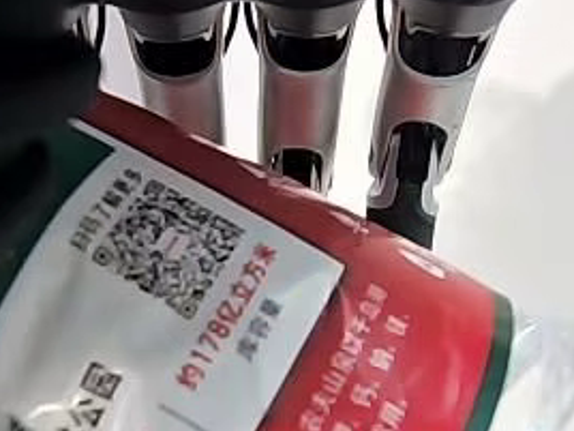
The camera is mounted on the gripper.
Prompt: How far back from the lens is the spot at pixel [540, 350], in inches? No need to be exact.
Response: 4 inches.

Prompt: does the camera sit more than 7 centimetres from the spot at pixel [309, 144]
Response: Yes.

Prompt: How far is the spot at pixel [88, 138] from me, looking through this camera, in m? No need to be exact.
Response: 0.09 metres.

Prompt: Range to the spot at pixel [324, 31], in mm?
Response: 121 millimetres.

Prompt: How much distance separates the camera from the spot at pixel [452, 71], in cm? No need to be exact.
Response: 14 centimetres.

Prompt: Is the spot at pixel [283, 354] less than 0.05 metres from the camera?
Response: No.

